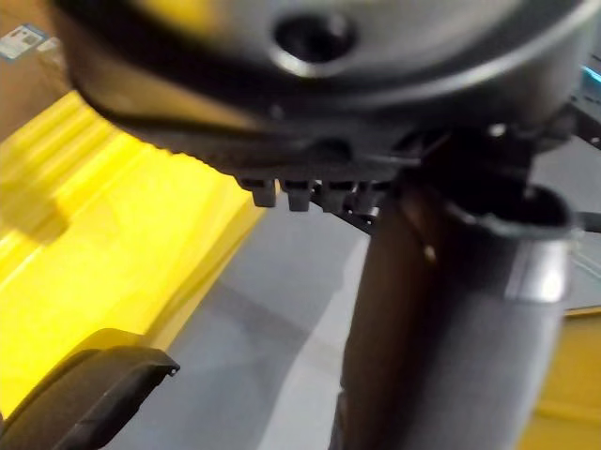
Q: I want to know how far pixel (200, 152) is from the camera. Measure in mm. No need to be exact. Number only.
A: 61
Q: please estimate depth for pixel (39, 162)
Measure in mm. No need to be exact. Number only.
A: 134
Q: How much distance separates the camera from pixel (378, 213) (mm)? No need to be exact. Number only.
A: 66
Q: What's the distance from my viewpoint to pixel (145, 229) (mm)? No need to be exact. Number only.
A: 223
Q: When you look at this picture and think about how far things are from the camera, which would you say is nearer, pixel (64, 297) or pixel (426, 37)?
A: pixel (426, 37)
